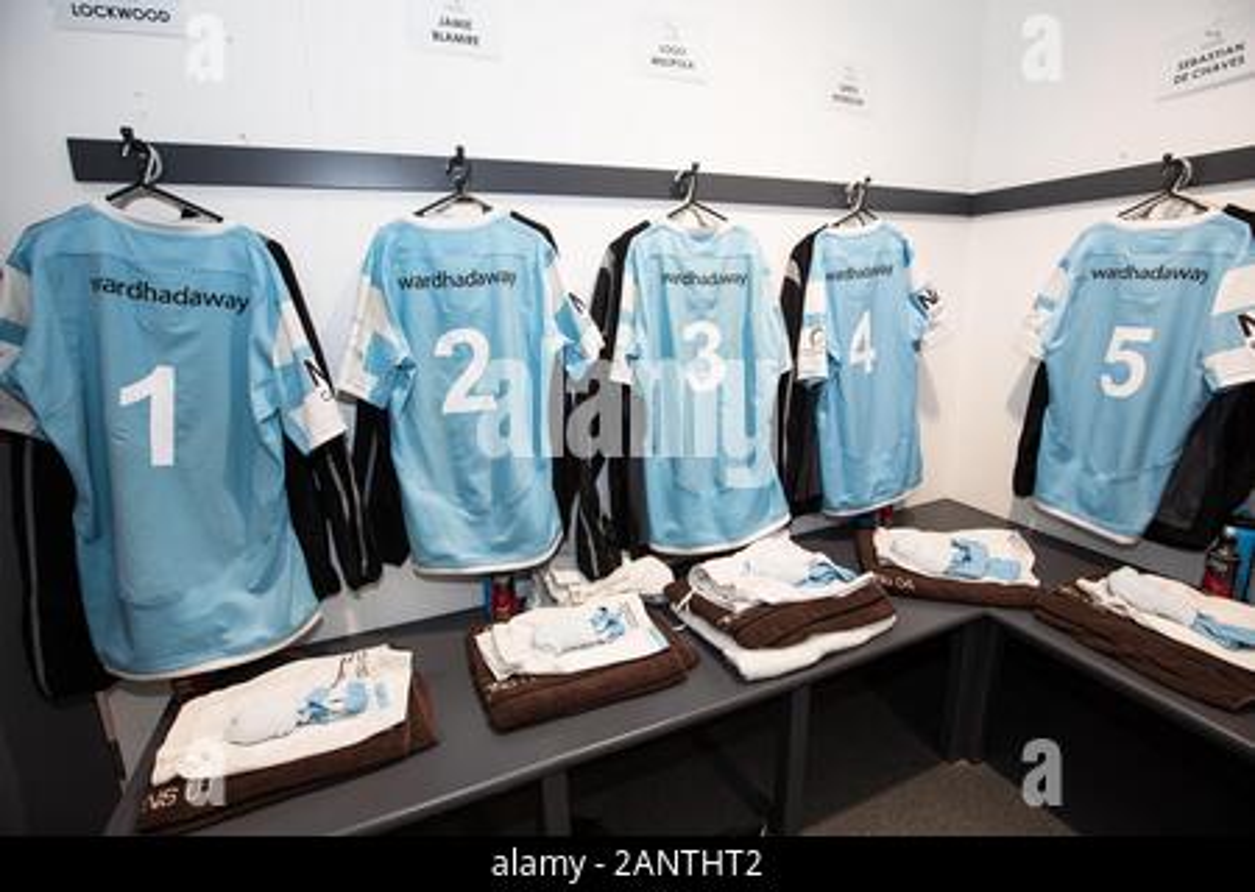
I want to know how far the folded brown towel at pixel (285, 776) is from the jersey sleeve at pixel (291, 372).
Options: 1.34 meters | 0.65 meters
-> 0.65 meters
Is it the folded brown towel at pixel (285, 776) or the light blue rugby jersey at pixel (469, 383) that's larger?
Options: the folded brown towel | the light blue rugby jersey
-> the light blue rugby jersey
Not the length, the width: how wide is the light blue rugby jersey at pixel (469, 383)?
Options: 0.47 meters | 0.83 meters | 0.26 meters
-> 0.47 meters
